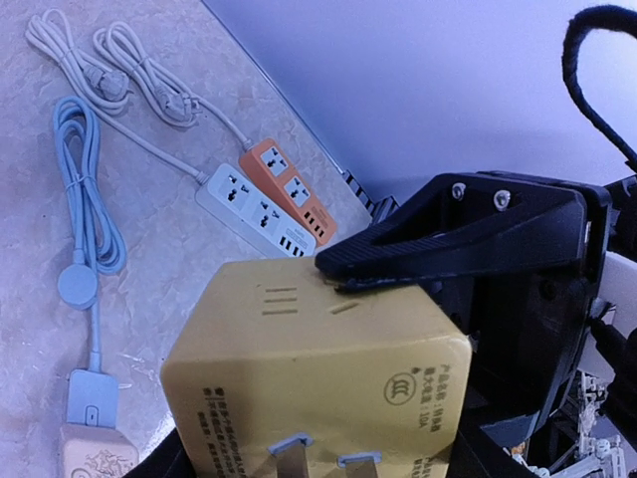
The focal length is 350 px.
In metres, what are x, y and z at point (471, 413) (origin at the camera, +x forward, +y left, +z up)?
(0.107, -0.054, -0.062)

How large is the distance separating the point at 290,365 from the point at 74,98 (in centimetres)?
37.8

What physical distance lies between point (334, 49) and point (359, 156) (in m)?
0.205

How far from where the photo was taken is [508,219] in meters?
0.085

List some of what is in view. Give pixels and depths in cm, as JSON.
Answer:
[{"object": "plug", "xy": [309, 358], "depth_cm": 5.8}]

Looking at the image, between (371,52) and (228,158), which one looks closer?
(228,158)

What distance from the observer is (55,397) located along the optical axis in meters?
0.222

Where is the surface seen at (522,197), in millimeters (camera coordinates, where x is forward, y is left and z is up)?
(92, -60, 12)

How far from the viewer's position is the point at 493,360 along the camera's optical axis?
5.07 inches

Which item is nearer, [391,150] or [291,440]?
[291,440]

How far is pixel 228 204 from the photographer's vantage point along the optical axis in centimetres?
37.9

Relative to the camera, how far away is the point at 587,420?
2.232m

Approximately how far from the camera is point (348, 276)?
0.085 metres

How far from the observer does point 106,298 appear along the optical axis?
0.935 feet

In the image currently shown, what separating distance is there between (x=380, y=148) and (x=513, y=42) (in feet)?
0.980

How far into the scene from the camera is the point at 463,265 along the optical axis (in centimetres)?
8.4

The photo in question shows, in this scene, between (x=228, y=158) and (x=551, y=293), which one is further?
(x=228, y=158)

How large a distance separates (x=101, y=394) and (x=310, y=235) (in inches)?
12.10
